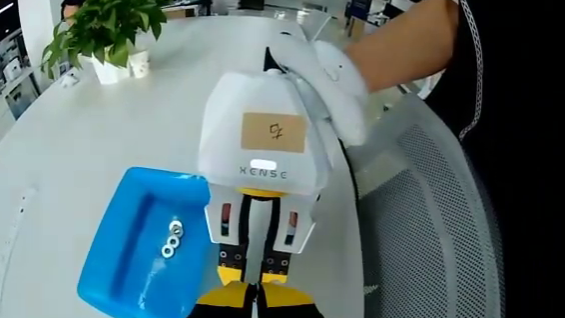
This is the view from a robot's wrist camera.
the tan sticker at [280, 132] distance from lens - 7.9 centimeters.
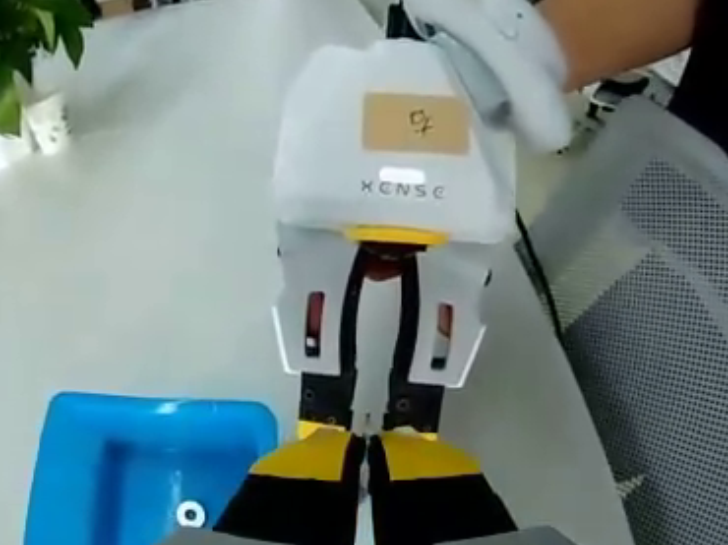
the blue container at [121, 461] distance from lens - 18.3 centimeters.
